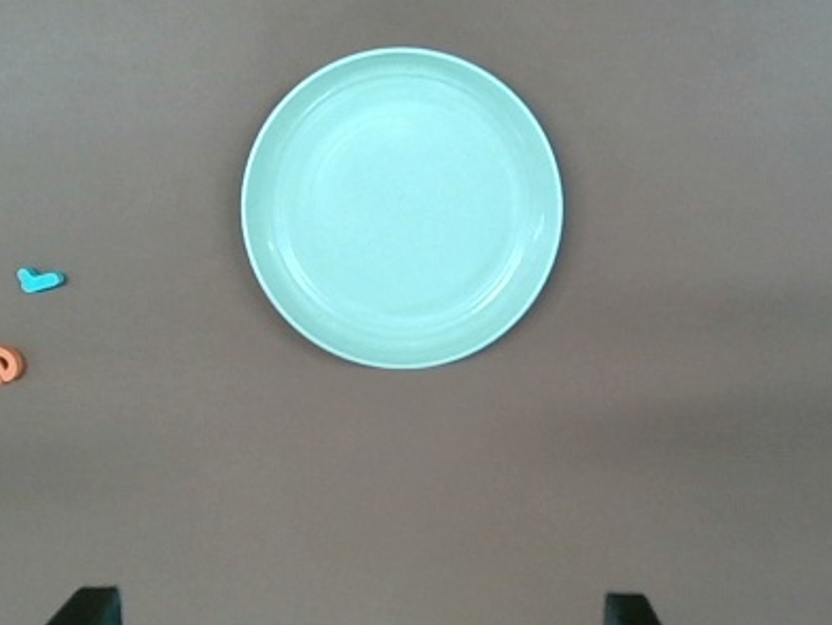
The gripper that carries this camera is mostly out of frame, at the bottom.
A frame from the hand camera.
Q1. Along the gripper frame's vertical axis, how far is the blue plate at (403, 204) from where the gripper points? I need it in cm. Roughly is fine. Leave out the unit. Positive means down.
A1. -9

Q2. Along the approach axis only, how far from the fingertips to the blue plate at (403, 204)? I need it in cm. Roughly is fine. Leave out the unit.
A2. 38

